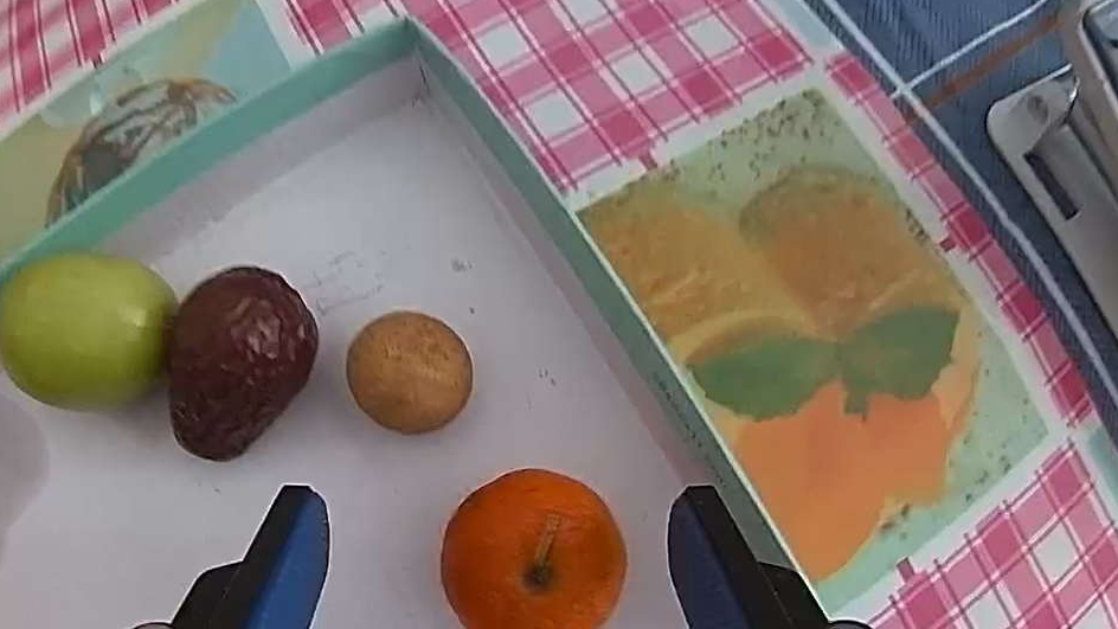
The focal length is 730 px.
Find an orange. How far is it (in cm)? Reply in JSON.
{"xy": [532, 546], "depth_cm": 12.5}
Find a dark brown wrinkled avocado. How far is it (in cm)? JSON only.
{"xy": [243, 338], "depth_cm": 14.1}
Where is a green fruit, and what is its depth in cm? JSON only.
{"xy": [78, 321], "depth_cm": 14.4}
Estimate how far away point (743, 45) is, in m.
0.185
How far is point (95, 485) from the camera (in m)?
0.167
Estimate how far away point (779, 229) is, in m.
0.169
